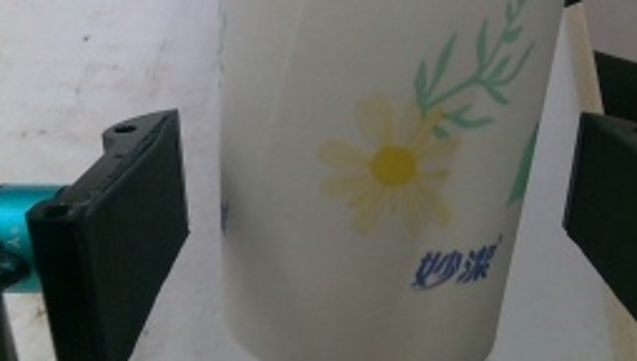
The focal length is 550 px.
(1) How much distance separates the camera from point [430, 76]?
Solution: Estimated at 7.3 cm.
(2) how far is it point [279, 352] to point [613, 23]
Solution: They're about 105.4 cm apart.
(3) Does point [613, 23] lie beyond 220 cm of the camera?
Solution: no
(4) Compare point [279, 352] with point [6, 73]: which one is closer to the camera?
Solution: Point [279, 352], by the look of it.
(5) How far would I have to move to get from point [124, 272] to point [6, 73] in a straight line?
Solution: Somewhere around 17.3 cm.
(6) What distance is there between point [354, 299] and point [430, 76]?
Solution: 3.6 cm or so.
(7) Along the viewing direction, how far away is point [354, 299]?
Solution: Roughly 8.5 cm from the viewpoint.
